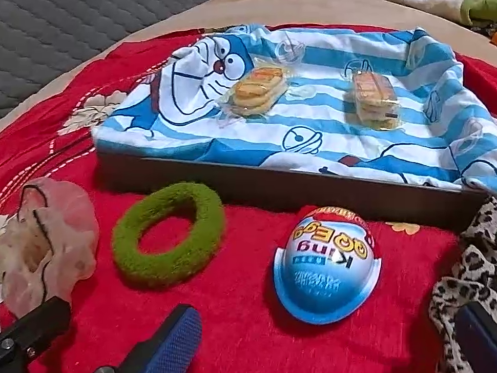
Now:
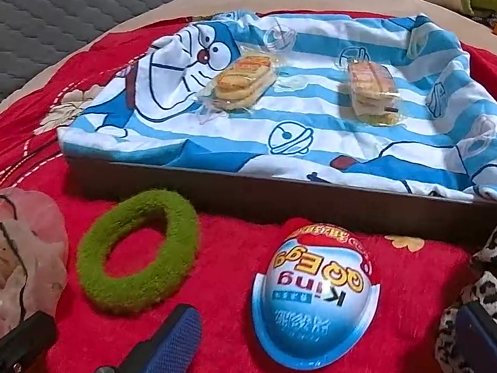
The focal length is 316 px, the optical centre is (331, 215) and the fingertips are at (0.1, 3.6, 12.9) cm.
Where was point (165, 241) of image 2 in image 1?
[195, 224]
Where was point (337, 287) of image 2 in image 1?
[346, 253]
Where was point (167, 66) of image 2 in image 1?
[188, 75]
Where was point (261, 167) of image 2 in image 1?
[279, 162]
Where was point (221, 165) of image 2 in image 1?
[244, 160]
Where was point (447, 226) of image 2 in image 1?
[440, 213]
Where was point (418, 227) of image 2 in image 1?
[414, 214]
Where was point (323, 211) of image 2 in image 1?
[332, 200]
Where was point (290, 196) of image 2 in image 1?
[304, 188]
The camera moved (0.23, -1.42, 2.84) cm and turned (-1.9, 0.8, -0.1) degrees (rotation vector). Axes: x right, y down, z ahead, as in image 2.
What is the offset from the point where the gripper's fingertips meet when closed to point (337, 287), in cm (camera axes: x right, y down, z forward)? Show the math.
Same point in image 1: (346, 253)
Lens distortion: small
With the camera's turn undone = (346, 253) rotated by (1.9, -0.8, 0.1) degrees = (341, 242)
Parallax in y = 242 - 287 = -45 px
Pixels from centre = 242 - 215 = 27 px
Depth = (focal length · move down - pixels from centre · move ahead) / parallax = (316 · (-1.42) - 27 · 2.84) / (-45) = (-448.72 - 76.68) / (-45) = -525.4 / (-45) = 11.7 cm
Right of the camera = (x - centre x) · depth / focal length = (337 - 331) · 11.7 / 316 = 0.2 cm
Down from the camera = (y - centre y) · depth / focal length = (287 - 215) · 11.7 / 316 = 2.7 cm
From the fingertips = (right, down, depth) - fingertips = (0.2, 2.7, 11.7) - (0.1, 3.6, 12.9) = (0.1, -0.9, -1.2) cm
Between the fingers? maybe
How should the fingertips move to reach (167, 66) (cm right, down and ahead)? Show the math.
Same point in image 1: (188, 75)
Lens distortion: too large to triangulate
Depth ≈ 24.8 cm
Right of the camera ≈ -15.7 cm
Down from the camera ≈ -14.3 cm
From the fingertips = (right, down, depth) - fingertips = (-15.7, -14.3, 24.8) - (0.1, 3.6, 12.9) = (-15.8, -17.9, 11.9) cm
Between the fingers? no
